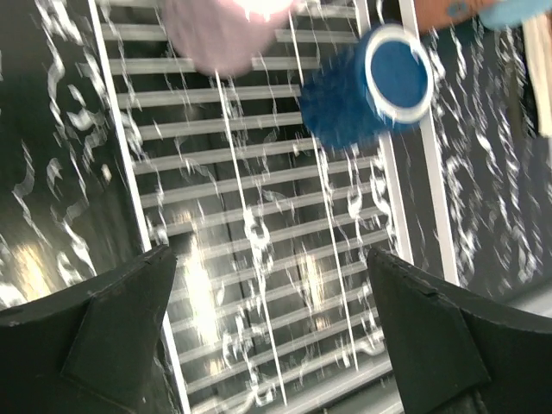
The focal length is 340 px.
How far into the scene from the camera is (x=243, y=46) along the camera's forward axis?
0.244 meters

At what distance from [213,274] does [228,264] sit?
0.017 metres

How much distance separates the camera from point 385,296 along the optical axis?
0.130 metres

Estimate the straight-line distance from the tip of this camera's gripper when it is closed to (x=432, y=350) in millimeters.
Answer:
75

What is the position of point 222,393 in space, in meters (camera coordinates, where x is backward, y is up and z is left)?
(-0.332, -0.182, 0.055)

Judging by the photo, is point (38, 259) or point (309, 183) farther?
point (309, 183)

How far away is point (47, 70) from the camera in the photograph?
10.73 inches

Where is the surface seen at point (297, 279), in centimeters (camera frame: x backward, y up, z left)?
(-36.8, -7.5, -2.2)

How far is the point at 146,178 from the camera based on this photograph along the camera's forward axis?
304 mm

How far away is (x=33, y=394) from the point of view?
6.5 centimetres

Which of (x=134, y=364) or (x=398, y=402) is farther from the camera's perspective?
(x=398, y=402)

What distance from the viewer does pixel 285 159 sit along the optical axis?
36.4 cm

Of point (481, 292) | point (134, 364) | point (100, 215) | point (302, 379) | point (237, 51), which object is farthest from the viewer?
point (481, 292)

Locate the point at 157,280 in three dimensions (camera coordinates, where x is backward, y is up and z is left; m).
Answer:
(-0.125, -0.026, 0.045)

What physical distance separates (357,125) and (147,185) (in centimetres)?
19.2

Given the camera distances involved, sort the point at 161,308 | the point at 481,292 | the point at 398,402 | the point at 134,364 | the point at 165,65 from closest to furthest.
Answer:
the point at 134,364
the point at 161,308
the point at 165,65
the point at 398,402
the point at 481,292

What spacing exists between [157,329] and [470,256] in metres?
0.490

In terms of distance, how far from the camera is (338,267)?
0.391 meters

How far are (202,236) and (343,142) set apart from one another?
0.526ft

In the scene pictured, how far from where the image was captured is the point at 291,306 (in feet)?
1.198

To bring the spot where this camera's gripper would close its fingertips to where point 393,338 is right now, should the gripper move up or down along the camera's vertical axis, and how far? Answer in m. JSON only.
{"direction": "down", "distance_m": 0.027}

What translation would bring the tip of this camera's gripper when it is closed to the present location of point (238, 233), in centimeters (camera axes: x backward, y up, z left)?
(-19.1, -0.4, 3.7)

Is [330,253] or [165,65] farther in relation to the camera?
[330,253]

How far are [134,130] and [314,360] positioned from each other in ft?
1.000

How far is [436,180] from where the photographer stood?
31.4 centimetres

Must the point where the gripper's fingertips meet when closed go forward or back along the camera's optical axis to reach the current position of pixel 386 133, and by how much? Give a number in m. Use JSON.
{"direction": "forward", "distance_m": 0.122}

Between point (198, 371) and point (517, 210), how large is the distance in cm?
53.6
